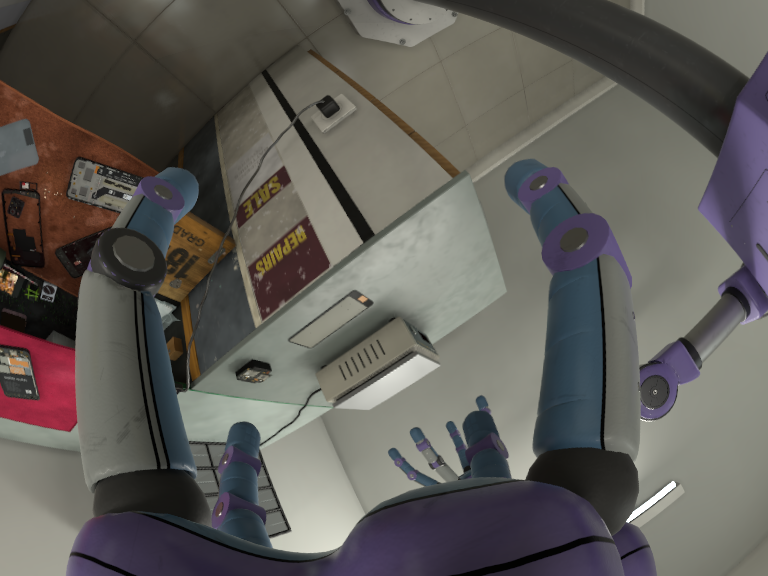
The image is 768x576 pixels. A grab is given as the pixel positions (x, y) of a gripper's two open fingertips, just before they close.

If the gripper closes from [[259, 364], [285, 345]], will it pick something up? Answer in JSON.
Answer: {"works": false, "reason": "finger_hits_object"}

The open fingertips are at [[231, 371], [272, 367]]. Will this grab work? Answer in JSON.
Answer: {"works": true}

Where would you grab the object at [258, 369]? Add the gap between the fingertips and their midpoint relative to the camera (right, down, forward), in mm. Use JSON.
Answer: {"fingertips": [[233, 376], [259, 358]], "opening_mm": 69, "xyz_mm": [-243, 141, 551]}

